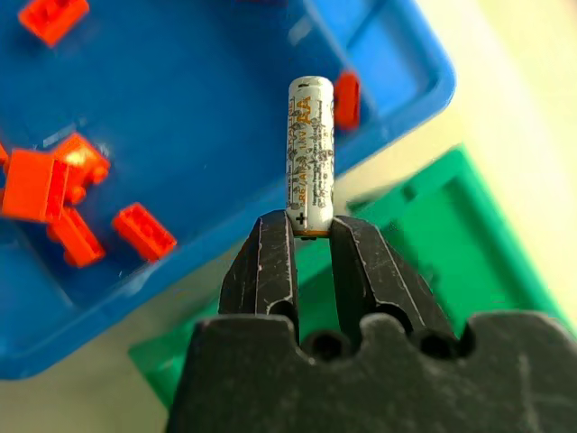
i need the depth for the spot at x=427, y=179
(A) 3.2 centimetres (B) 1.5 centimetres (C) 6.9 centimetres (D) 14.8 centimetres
(D)
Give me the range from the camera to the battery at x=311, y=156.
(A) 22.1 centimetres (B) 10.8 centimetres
(B)
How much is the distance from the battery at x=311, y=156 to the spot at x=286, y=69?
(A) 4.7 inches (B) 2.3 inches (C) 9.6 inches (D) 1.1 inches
(A)
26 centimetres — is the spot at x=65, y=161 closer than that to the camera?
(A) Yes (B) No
(A)
